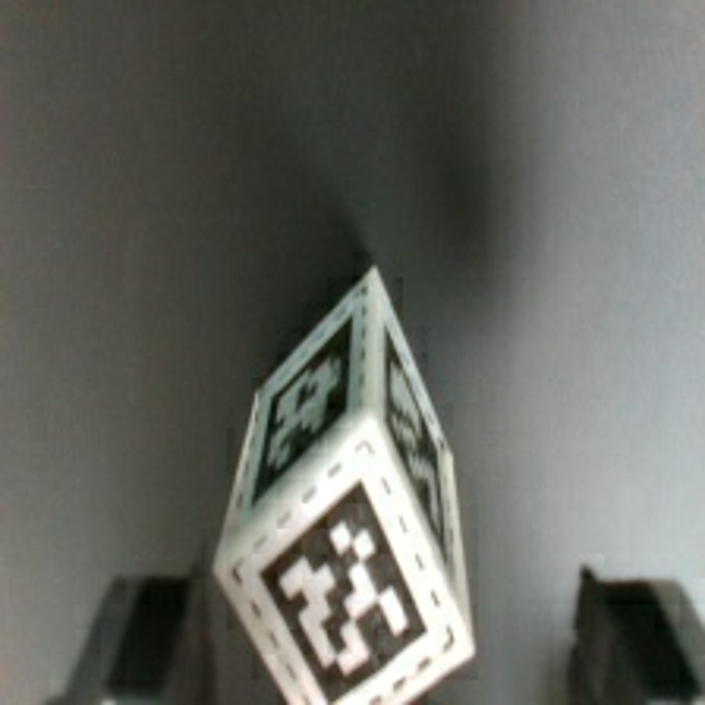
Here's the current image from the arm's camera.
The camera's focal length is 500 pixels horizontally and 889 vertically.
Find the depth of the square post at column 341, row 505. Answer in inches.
approx. 3 inches

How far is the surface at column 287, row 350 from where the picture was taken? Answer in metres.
approx. 0.10 metres

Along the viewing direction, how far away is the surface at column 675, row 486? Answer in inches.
approx. 4 inches

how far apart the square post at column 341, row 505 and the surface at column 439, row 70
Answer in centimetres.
approx. 5 centimetres

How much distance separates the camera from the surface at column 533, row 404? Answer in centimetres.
approx. 10 centimetres

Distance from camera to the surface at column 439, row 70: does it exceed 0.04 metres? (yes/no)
yes

